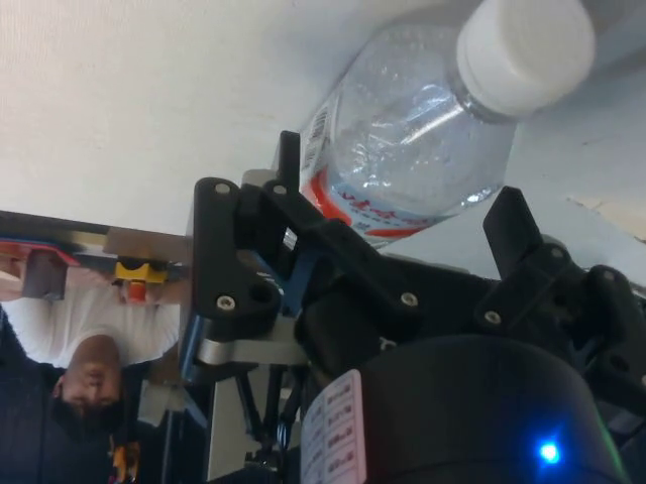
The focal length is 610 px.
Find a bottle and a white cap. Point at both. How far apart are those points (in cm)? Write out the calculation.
Bottle: pixel (407, 146), depth ≈ 19.5 cm
White cap: pixel (526, 50), depth ≈ 15.0 cm
Gap across the image ≈ 2.7 cm
Depth gap = 19.5 − 15.0 = 4.5 cm
Total distance = √(gap across the image² + depth gap²) = √(2.7² + 4.5²) = 5.2 cm
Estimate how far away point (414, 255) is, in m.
0.69
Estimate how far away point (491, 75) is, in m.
0.16
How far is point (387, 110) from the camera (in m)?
0.20
